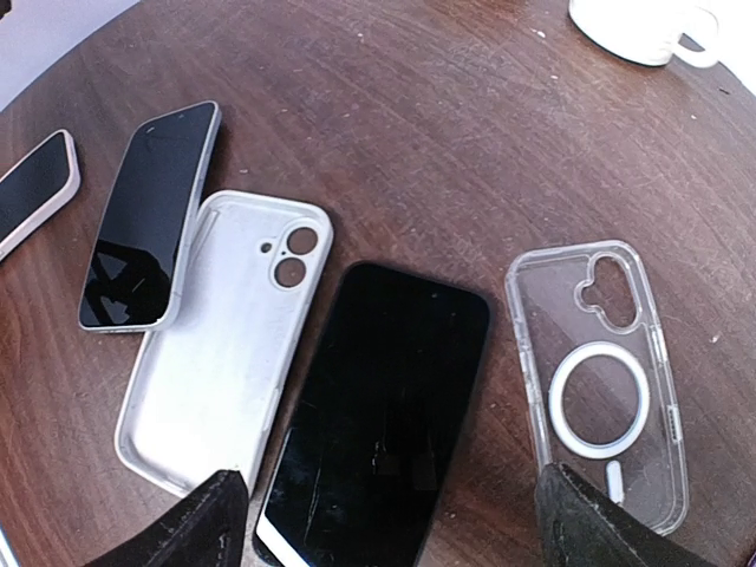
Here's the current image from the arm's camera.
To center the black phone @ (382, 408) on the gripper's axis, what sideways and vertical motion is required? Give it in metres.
To center the black phone @ (382, 408) on the tool axis, the gripper moves 0.002 metres to the left and 0.027 metres down.
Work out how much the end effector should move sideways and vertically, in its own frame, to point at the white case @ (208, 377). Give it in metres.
The sideways and vertical offset from the gripper's axis to the white case @ (208, 377) is 0.084 metres to the left and 0.024 metres down.
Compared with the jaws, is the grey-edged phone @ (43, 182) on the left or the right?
From the hand's current position, the grey-edged phone @ (43, 182) is to the left.
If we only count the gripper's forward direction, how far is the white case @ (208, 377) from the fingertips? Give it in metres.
The forward offset of the white case @ (208, 377) from the gripper's fingertips along the approach axis is 0.077 metres.
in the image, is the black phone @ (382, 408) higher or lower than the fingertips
In the image, the black phone @ (382, 408) appears higher than the fingertips.
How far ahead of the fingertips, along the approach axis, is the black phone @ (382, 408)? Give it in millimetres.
Depth-wise, along the approach, the black phone @ (382, 408) lies in front of the fingers by 65 millimetres.
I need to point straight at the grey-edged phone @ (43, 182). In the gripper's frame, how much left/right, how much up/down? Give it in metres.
The alignment correction needed for the grey-edged phone @ (43, 182) in the gripper's own frame is 0.249 metres to the left and 0.067 metres up.
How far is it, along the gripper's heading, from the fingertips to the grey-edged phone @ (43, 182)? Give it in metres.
Along where the gripper points, the separation between its tips and the grey-edged phone @ (43, 182) is 0.159 metres.
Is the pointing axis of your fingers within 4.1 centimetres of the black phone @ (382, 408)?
Yes
